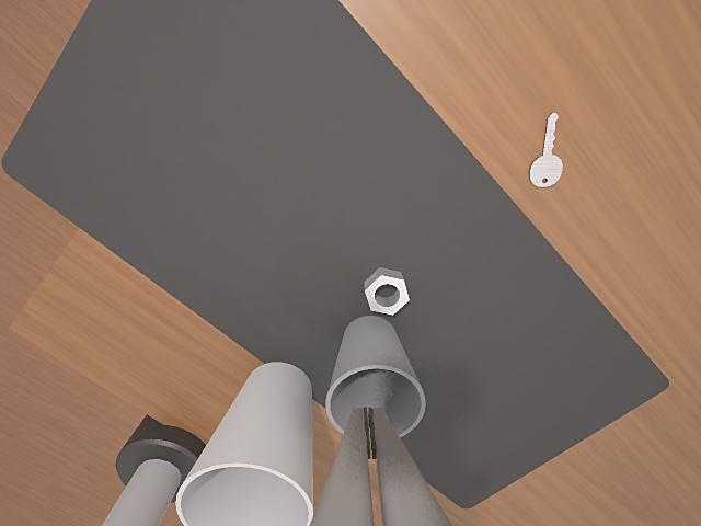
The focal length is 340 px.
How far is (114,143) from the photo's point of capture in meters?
0.250

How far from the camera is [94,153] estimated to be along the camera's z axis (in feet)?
0.830

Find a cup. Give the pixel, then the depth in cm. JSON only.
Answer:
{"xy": [375, 386], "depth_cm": 28.8}

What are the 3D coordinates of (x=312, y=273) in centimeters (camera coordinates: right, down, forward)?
(-3.2, 0.9, 28.7)

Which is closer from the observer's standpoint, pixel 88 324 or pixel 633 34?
pixel 633 34

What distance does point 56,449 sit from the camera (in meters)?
1.237

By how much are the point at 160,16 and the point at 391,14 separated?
0.489ft

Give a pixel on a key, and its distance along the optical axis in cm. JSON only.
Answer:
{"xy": [548, 160], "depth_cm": 25.0}

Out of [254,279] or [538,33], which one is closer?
[538,33]

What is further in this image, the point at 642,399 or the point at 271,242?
the point at 642,399

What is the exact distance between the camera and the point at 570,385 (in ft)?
1.075

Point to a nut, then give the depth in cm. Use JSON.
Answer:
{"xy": [386, 301], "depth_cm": 28.7}

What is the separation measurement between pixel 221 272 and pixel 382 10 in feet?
0.730

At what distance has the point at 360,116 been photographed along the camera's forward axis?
243 mm

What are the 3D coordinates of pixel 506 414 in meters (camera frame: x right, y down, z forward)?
(0.155, 0.151, 0.342)

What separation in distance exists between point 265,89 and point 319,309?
17.5cm

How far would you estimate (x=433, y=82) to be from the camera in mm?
235

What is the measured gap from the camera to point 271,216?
0.269m

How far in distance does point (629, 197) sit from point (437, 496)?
355 mm

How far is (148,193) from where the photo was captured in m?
0.263
